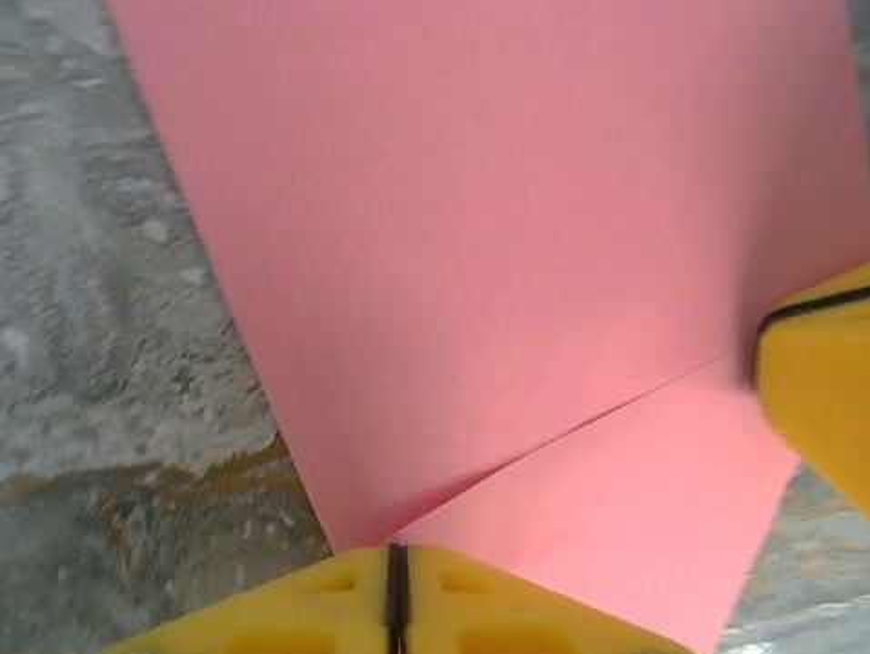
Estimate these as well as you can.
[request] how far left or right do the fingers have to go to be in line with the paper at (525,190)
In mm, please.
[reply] My estimate is 17 mm right.
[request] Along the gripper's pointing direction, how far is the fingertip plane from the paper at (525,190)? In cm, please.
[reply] Approximately 2.4 cm.
